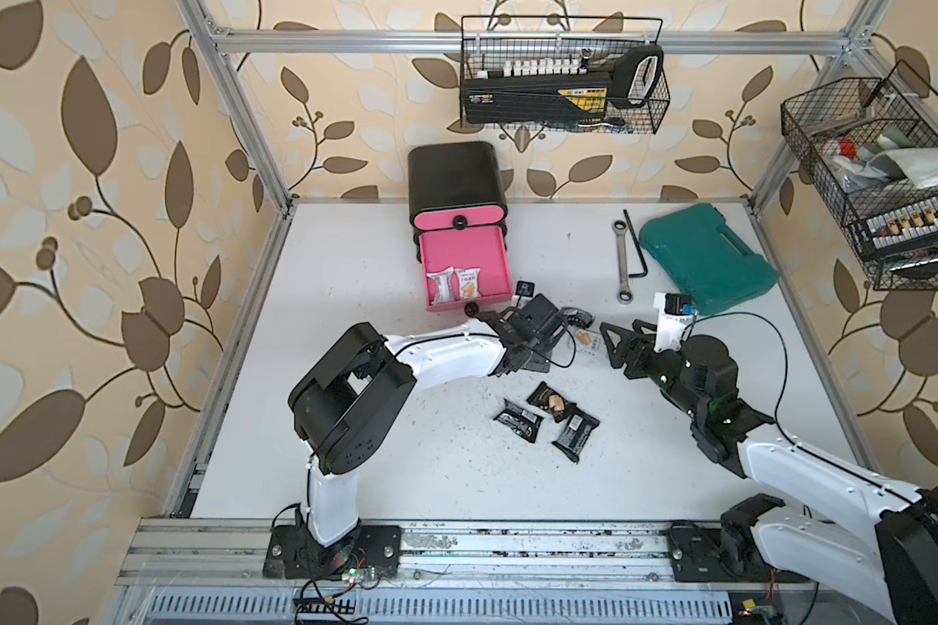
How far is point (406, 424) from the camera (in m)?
0.89
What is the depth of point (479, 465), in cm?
84.4
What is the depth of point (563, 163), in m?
1.18
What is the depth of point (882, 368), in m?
0.88
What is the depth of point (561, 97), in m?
0.84
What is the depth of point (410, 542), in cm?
76.6
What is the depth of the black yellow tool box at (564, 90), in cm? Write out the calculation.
Real span ≈ 10.9 cm
Opposite edges: (561, 58), (568, 122)
Apparent span = √((568 - 561)² + (122 - 58)²) = 64 px
Focal length ≈ 500 px
Depth = focal length · real span / apparent span = 500 · 10.9 / 64 = 85.2 cm
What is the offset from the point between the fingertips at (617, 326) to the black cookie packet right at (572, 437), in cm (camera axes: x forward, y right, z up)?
0.2, -7.6, -19.2
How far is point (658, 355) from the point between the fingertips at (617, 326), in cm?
11.0
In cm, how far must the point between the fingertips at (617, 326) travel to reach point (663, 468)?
25.1
